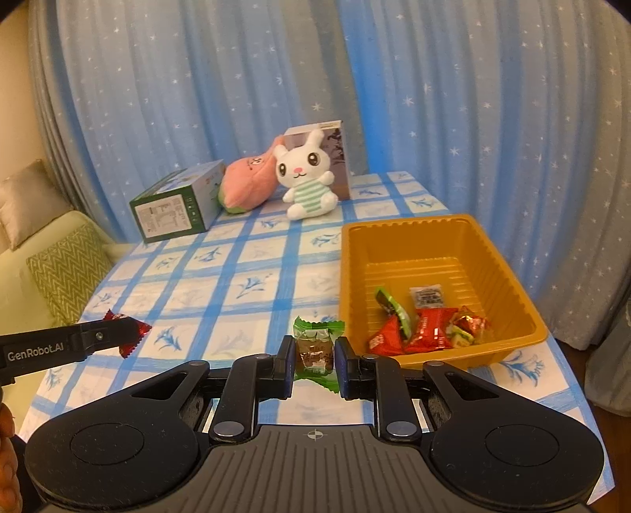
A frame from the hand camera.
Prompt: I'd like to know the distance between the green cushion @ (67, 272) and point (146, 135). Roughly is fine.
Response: 696 mm

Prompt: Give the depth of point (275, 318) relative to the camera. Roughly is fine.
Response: 419 mm

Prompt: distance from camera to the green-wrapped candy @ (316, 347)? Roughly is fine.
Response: 135 mm

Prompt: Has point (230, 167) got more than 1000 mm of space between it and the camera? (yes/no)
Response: no

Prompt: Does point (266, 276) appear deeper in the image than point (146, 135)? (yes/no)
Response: no

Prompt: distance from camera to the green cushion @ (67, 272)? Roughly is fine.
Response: 982 mm

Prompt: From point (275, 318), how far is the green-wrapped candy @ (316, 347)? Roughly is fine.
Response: 291 mm

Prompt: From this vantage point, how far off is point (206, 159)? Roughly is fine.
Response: 979 mm

